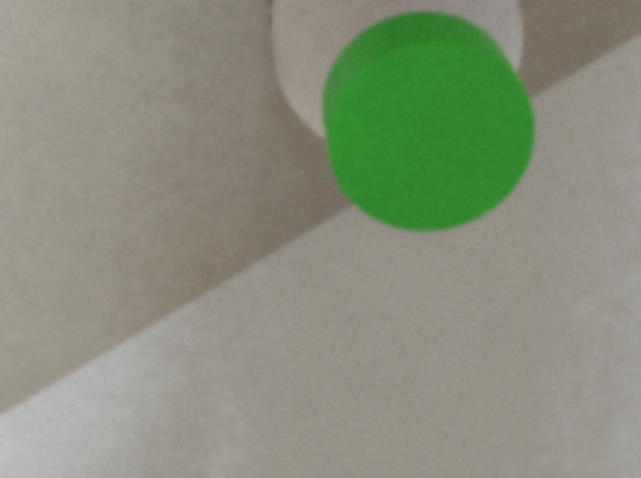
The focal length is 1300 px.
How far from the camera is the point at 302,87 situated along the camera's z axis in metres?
0.209

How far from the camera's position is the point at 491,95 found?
183 mm

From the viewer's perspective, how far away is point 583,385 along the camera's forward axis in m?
0.368

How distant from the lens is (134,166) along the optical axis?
32.6 centimetres

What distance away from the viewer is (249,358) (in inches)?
14.06

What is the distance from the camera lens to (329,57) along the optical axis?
7.81 inches

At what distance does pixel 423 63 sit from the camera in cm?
18.0

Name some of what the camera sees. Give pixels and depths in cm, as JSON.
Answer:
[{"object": "bottle", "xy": [394, 30], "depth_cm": 18.5}]
